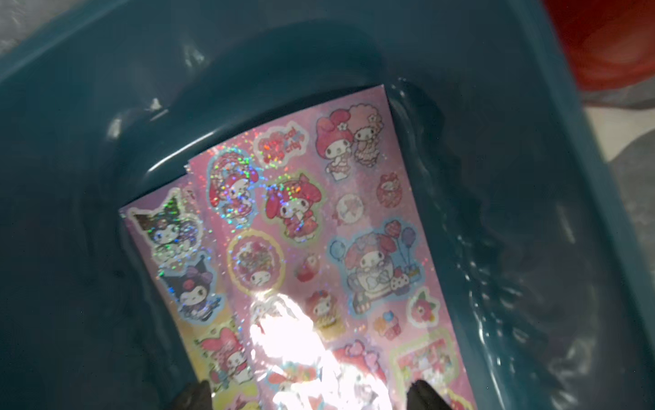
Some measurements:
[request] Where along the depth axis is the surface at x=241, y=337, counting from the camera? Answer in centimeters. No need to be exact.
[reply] 13
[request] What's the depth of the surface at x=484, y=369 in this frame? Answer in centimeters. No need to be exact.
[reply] 13
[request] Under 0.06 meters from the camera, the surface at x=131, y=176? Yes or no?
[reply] no
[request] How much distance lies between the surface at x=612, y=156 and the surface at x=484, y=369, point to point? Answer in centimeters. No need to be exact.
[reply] 10
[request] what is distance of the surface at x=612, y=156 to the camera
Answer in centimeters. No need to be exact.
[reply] 13
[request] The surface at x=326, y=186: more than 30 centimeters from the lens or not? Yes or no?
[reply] no
